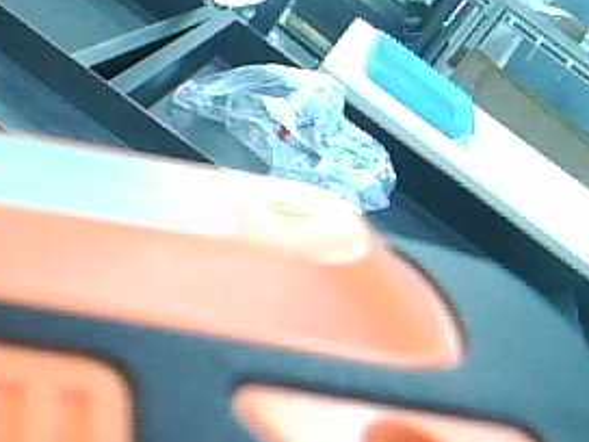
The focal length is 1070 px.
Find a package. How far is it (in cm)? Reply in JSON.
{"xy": [282, 111], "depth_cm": 150.8}
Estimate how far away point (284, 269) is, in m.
0.08
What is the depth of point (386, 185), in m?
1.57
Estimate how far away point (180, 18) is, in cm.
164.4
